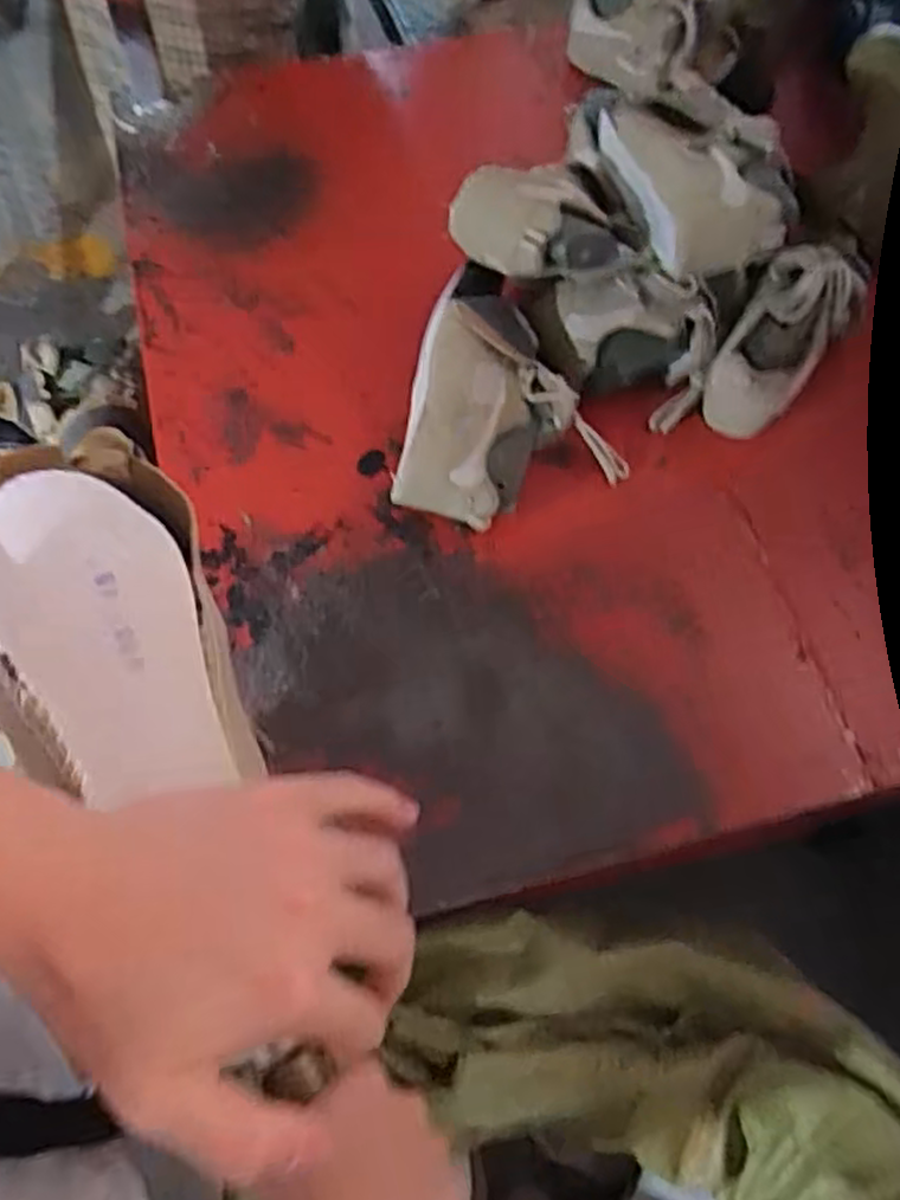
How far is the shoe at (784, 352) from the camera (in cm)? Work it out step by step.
Edge pixels: (839, 247), (727, 438)
Actual size parallel to the image plane ≈ 20.2 cm
Apparent size = √((839 - 727)² + (438 - 247)²) = 221 px
Focal length ≈ 860 px
Distance = focal length · actual size / apparent size = 860 · 20.2 / 221 = 78.6 cm
